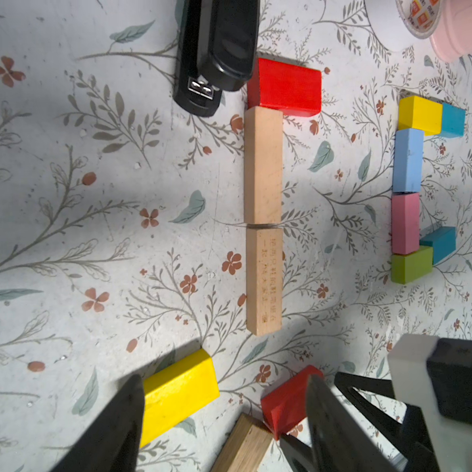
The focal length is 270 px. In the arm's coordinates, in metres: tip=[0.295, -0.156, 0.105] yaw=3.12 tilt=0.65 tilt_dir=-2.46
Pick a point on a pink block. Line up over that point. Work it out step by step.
Pink block: at (405, 202)
Going straight down, the gripper lands at: (154, 313)
Gap right in the image ~ 0.260 m
Gap up in the image ~ 0.072 m
Image right, in the arm's axes = (cos(yaw), sin(yaw)) = (cos(3.12), sin(3.12)) = (-1.000, 0.022)
Image up, in the arm's axes = (-sin(yaw), cos(yaw)) = (-0.022, -1.000)
Move = gap right * image right + gap up * image up = 0.260 * (-1.000, 0.022) + 0.072 * (-0.022, -1.000) = (-0.262, -0.066) m
Target = tip + move = (0.295, -0.156) + (-0.262, -0.066) = (0.033, -0.222) m
Distance to move = sqrt((-0.262)**2 + (-0.066)**2) = 0.270 m
Lined up to begin with (within 0.02 m)? 0.270 >= 0.02, so no
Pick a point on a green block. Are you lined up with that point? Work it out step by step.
Green block: at (410, 266)
Going straight down, the gripper lands at: (154, 313)
Gap right in the image ~ 0.281 m
Gap up in the image ~ 0.005 m
Image right, in the arm's axes = (cos(yaw), sin(yaw)) = (cos(3.12), sin(3.12)) = (-1.000, 0.022)
Image up, in the arm's axes = (-sin(yaw), cos(yaw)) = (-0.022, -1.000)
Move = gap right * image right + gap up * image up = 0.281 * (-1.000, 0.022) + 0.005 * (-0.022, -1.000) = (-0.281, 0.001) m
Target = tip + move = (0.295, -0.156) + (-0.281, 0.001) = (0.014, -0.155) m
Distance to move = sqrt((-0.281)**2 + 0.001**2) = 0.281 m
Lined up (within 0.02 m)? 0.281 >= 0.02, so no
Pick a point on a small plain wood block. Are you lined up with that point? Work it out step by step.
Small plain wood block: at (262, 238)
Going straight down, the gripper lands at: (154, 313)
Gap right in the image ~ 0.075 m
Gap up in the image ~ 0.043 m
Image right, in the arm's axes = (cos(yaw), sin(yaw)) = (cos(3.12), sin(3.12)) = (-1.000, 0.022)
Image up, in the arm's axes = (-sin(yaw), cos(yaw)) = (-0.022, -1.000)
Move = gap right * image right + gap up * image up = 0.075 * (-1.000, 0.022) + 0.043 * (-0.022, -1.000) = (-0.076, -0.041) m
Target = tip + move = (0.295, -0.156) + (-0.076, -0.041) = (0.219, -0.197) m
Distance to move = sqrt((-0.076)**2 + (-0.041)**2) = 0.086 m
Lined up (within 0.02 m)? 0.086 >= 0.02, so no
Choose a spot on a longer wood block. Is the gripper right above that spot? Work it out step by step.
Longer wood block: at (262, 195)
Going straight down, the gripper lands at: (154, 313)
Gap right in the image ~ 0.072 m
Gap up in the image ~ 0.072 m
Image right, in the arm's axes = (cos(yaw), sin(yaw)) = (cos(3.12), sin(3.12)) = (-1.000, 0.022)
Image up, in the arm's axes = (-sin(yaw), cos(yaw)) = (-0.022, -1.000)
Move = gap right * image right + gap up * image up = 0.072 * (-1.000, 0.022) + 0.072 * (-0.022, -1.000) = (-0.074, -0.070) m
Target = tip + move = (0.295, -0.156) + (-0.074, -0.070) = (0.221, -0.226) m
Distance to move = sqrt((-0.074)**2 + (-0.070)**2) = 0.102 m
Lined up (within 0.02 m)? 0.102 >= 0.02, so no
